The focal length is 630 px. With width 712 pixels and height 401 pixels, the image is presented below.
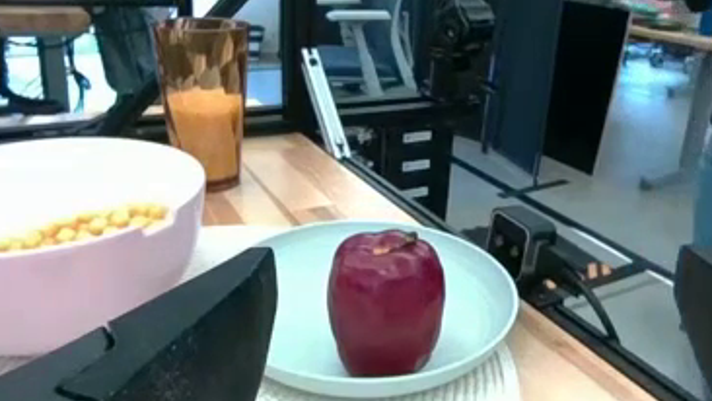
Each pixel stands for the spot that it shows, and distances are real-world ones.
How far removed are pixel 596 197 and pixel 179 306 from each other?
3.322 m

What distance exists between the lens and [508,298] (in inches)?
15.99

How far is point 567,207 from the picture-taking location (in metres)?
3.045

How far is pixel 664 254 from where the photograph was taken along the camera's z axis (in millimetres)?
2585

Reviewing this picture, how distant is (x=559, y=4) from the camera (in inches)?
120.91

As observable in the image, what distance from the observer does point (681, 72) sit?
3.640 meters

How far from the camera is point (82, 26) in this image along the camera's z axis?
2052 millimetres

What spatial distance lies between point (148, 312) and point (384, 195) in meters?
0.572

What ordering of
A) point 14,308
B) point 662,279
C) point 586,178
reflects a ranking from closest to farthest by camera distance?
point 14,308 → point 662,279 → point 586,178

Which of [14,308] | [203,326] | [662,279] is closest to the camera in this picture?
[203,326]

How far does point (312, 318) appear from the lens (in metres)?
0.428

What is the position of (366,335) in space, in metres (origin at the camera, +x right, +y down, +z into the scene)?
(0.007, 0.071, 0.338)

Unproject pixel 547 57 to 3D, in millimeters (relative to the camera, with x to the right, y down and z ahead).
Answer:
(1004, -748, 3176)

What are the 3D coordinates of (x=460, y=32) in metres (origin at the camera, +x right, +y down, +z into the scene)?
(0.143, -0.230, 0.840)

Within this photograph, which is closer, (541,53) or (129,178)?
(129,178)

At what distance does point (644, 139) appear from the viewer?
11.425ft

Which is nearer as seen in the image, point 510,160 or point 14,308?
point 14,308

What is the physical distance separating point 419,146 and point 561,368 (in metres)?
0.580

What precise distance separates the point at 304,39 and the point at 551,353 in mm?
532

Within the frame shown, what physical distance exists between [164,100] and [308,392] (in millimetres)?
368

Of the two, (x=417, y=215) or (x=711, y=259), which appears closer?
(x=711, y=259)

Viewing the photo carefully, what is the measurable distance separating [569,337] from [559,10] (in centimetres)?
300.3

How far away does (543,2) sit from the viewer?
311.8 cm
